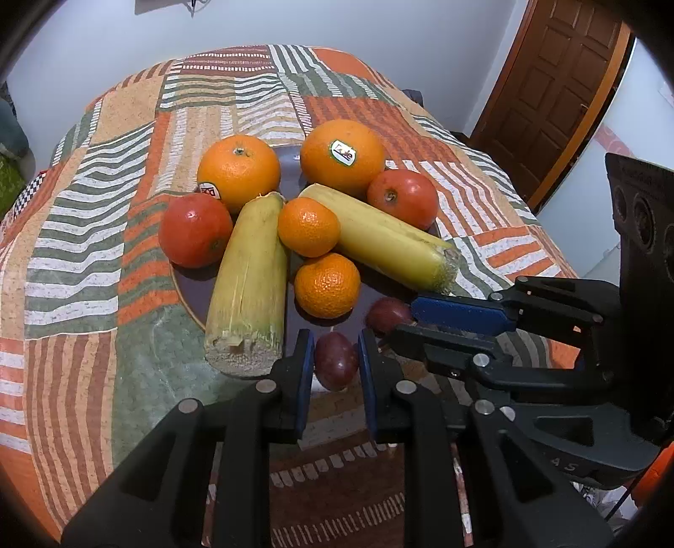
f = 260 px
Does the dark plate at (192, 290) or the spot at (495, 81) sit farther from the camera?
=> the spot at (495, 81)
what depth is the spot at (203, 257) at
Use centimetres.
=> 13.4 centimetres
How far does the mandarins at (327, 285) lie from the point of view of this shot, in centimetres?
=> 13.5 centimetres
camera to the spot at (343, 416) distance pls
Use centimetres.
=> 12.0 centimetres
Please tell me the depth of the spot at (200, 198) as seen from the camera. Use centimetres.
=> 13.4 centimetres
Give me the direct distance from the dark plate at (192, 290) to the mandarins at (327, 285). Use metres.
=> 0.081 metres
